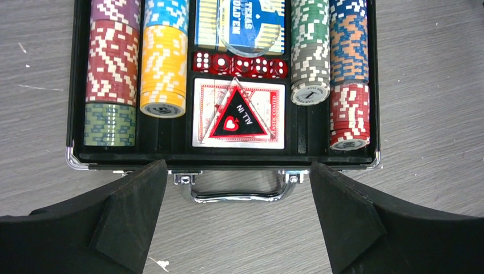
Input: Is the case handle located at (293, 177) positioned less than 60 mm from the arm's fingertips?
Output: No
